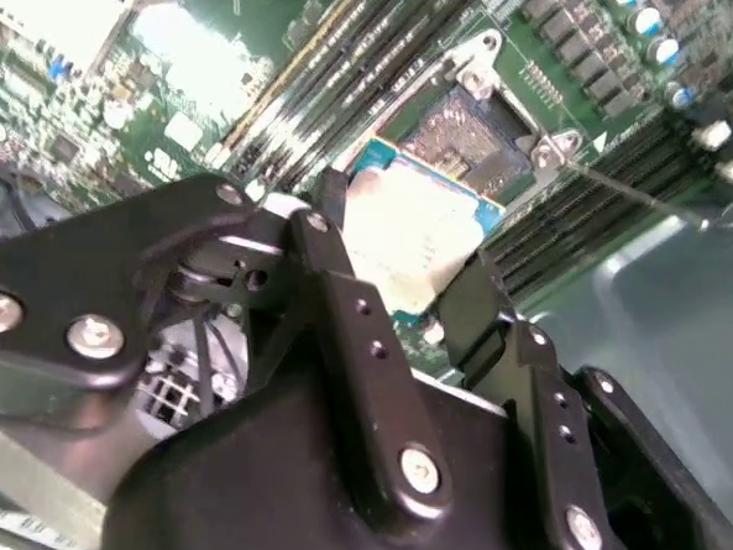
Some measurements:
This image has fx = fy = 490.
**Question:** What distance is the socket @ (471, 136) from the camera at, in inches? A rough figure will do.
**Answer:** I'd estimate 8 inches.

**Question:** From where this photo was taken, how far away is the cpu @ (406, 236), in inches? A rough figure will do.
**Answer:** The depth is 6 inches.

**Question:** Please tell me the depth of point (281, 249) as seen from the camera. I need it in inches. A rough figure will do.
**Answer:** Around 4 inches.

